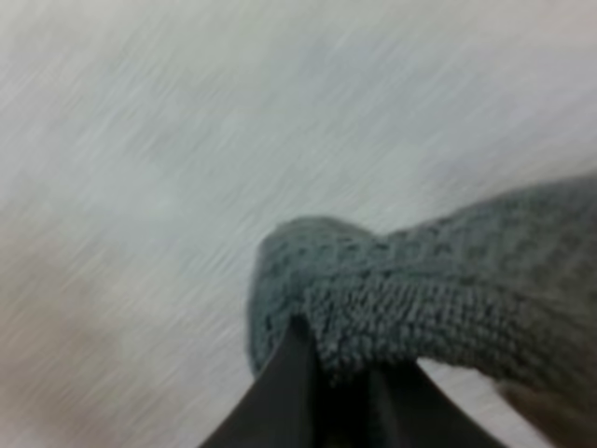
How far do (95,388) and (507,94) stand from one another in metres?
0.313

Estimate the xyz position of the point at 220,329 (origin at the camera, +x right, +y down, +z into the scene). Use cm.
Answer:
(-5.1, 5.9, 34.6)

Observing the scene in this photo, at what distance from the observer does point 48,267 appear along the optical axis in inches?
16.49

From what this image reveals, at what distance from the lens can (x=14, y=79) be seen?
47.2cm

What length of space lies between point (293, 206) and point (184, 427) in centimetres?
14.9

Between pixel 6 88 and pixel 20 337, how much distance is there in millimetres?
208

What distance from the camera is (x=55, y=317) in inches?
16.04

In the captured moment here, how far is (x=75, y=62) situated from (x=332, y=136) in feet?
0.772

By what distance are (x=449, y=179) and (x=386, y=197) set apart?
35 millimetres

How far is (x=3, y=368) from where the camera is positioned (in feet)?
1.388

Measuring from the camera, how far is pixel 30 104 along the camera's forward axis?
45.8 centimetres

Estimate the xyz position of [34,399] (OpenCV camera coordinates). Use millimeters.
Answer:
(-192, 118, 405)

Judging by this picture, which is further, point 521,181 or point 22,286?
point 22,286

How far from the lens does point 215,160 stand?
37.1cm

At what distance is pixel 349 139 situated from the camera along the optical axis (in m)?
0.333

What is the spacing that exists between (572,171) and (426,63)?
10.1 cm

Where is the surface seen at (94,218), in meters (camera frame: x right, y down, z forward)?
(-0.150, -0.010, 0.407)

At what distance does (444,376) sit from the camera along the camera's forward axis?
0.939 feet

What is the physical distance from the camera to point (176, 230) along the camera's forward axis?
374 millimetres

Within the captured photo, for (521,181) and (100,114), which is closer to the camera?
(521,181)

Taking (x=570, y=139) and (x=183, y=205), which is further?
(x=183, y=205)
